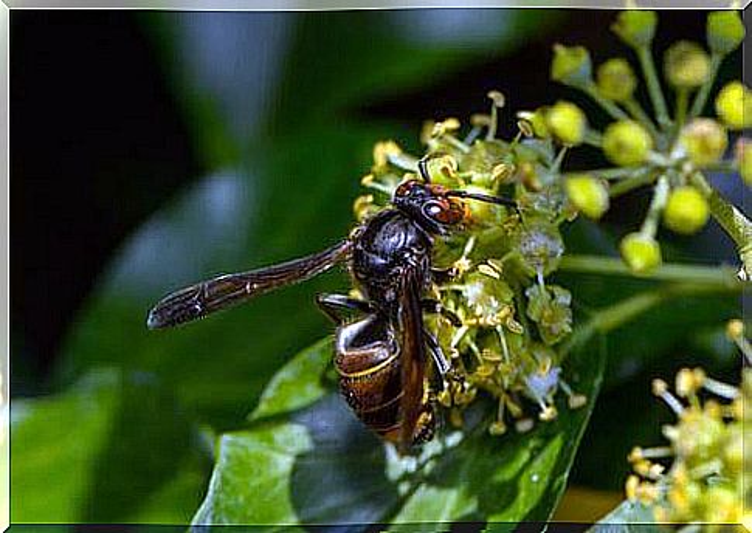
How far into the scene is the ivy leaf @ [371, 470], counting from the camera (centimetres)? 18.2cm
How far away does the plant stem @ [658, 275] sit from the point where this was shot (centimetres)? 17.7cm
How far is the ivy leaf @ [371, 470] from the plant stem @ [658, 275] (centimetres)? 3.0cm
